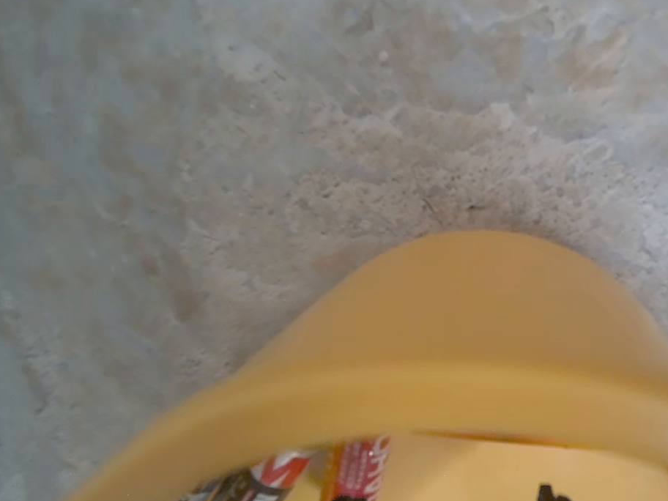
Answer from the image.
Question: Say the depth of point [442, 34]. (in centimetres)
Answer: 8 cm.

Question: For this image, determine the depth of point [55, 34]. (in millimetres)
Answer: 102 mm.

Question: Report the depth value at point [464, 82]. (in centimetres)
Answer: 8 cm.

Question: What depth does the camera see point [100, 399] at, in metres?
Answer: 0.14 m.

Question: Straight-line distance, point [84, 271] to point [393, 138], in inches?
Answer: 3 in.

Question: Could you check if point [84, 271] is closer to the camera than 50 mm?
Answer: Nope.

